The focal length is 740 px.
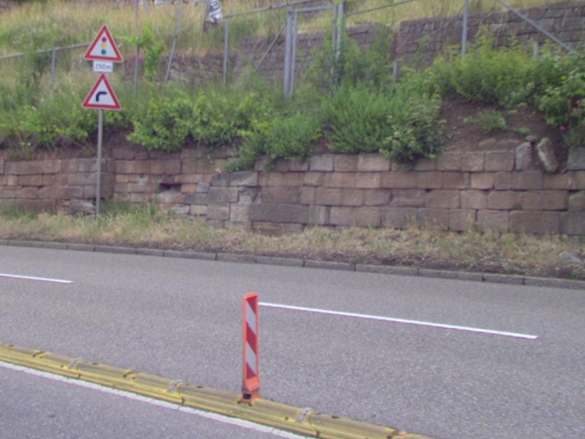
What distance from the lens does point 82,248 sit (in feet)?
45.9

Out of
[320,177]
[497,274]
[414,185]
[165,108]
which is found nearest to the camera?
[497,274]

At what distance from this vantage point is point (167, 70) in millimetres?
18232

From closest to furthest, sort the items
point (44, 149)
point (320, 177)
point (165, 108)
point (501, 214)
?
point (501, 214) → point (320, 177) → point (165, 108) → point (44, 149)

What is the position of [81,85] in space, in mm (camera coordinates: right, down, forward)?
(-5051, -3110, 17167)

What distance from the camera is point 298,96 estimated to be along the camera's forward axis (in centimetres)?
1462

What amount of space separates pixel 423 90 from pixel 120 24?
10694 mm

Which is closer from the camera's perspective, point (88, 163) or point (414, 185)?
point (414, 185)

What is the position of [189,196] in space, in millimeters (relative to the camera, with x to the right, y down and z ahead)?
(-1988, -424, 14014)

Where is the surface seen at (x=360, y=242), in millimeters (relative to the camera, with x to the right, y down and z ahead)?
(1031, 331, 11805)

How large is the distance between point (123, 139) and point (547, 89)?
332 inches

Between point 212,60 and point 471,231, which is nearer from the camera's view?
point 471,231

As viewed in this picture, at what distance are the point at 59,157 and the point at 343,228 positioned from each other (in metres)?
6.96

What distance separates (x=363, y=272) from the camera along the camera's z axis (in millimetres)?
11022

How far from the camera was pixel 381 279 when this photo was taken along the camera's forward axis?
10.5m

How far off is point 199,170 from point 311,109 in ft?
8.16

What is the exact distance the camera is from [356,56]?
12849 millimetres

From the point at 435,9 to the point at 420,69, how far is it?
10.2 ft

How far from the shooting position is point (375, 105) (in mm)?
12402

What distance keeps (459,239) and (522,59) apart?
297 cm

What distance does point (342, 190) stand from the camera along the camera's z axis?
12.3 m

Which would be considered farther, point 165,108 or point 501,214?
point 165,108

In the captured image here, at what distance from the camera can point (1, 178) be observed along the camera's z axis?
647 inches
